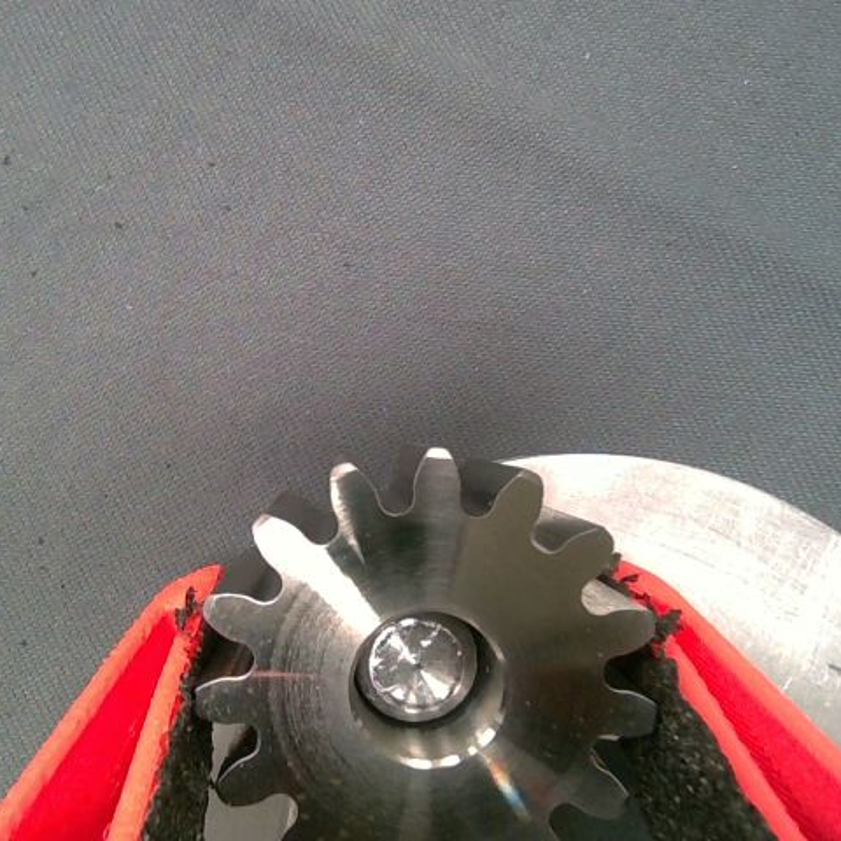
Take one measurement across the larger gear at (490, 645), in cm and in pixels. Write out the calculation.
Physical size ~ 4.3 cm
Edges: (246, 645), (642, 645)
Size in the image = 642 - 246 = 396 px
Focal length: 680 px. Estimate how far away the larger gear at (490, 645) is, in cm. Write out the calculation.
Depth = focal length * physical size / size in the image = 680 * 4.3 / 396 = 7.4 cm
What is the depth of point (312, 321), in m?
0.11
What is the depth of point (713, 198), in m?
0.11
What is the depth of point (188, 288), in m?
0.11
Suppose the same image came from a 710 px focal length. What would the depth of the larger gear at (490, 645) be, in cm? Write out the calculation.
Depth = focal length * physical size / size in the image = 710 * 4.3 / 396 = 7.7 cm
